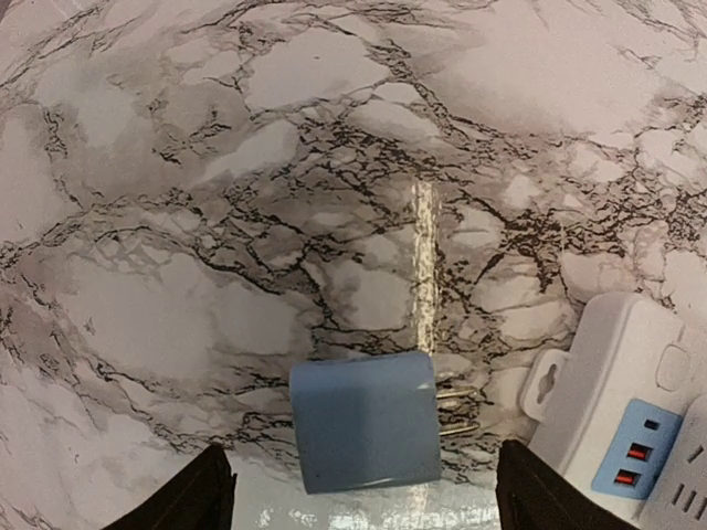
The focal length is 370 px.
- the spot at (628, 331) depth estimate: 10 centimeters
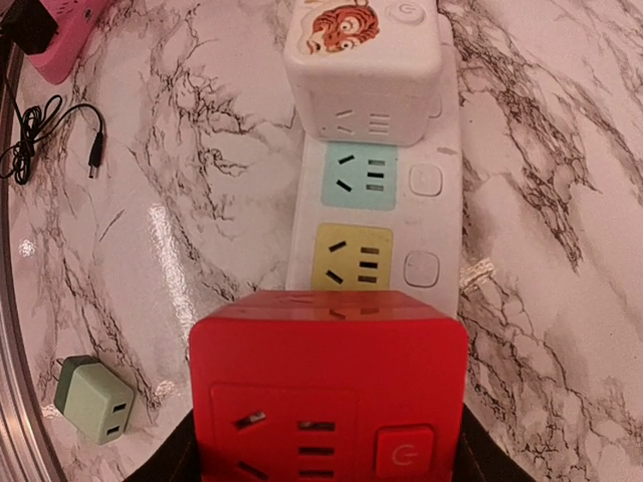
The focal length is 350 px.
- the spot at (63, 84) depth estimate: 24 centimeters
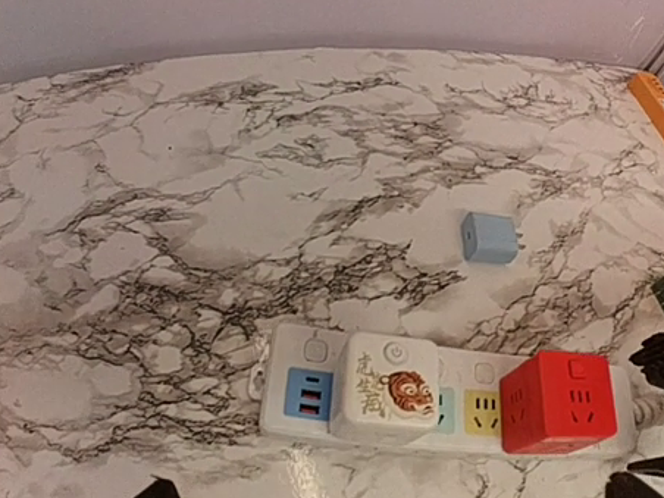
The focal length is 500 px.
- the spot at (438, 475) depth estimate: 33 centimeters
